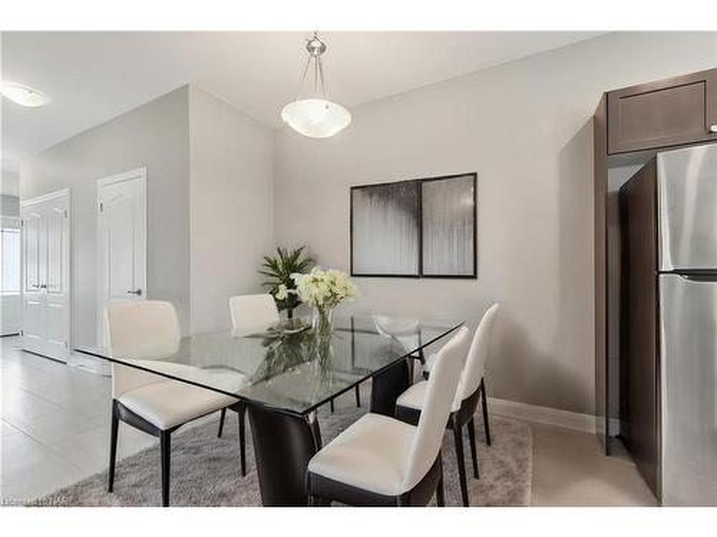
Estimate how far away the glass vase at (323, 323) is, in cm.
206.2
